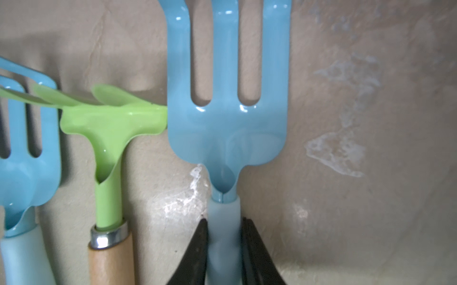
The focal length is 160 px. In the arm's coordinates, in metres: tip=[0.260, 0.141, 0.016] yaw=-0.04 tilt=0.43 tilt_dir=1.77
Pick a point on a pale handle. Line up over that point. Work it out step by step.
Pale handle: at (223, 249)
Where the gripper would land: (227, 232)
Gap right in the picture ≈ 0.000 m
Gap up in the picture ≈ 0.001 m
Picture right, in the arm's axes = (cos(yaw), sin(yaw)) = (cos(-0.04), sin(-0.04)) = (0.999, -0.040)
Picture up, in the arm's axes = (-sin(yaw), cos(yaw)) = (0.040, 0.999)
Move = gap right × picture right + gap up × picture up = 0.000 × (0.999, -0.040) + 0.001 × (0.040, 0.999) = (0.000, 0.001) m
New position = tip + move = (0.260, 0.141) + (0.000, 0.001) = (0.260, 0.142) m
Distance to move = √(0.000² + 0.001²) = 0.001 m
Lined up to begin with (within 0.02 m)? 0.001 < 0.02, so yes
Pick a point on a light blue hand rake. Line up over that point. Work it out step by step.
Light blue hand rake: at (227, 128)
Where the gripper would land: (227, 232)
Gap right in the picture ≈ 0.001 m
Gap up in the picture ≈ 0.058 m
Picture right, in the arm's axes = (cos(yaw), sin(yaw)) = (cos(-0.04), sin(-0.04)) = (0.999, -0.040)
Picture up, in the arm's axes = (-sin(yaw), cos(yaw)) = (0.040, 0.999)
Move = gap right × picture right + gap up × picture up = 0.001 × (0.999, -0.040) + 0.058 × (0.040, 0.999) = (0.003, 0.058) m
New position = tip + move = (0.260, 0.141) + (0.003, 0.058) = (0.263, 0.199) m
Distance to move = √(0.003² + 0.058²) = 0.058 m
Lined up to begin with (within 0.02 m)? 0.058 ≥ 0.02, so no
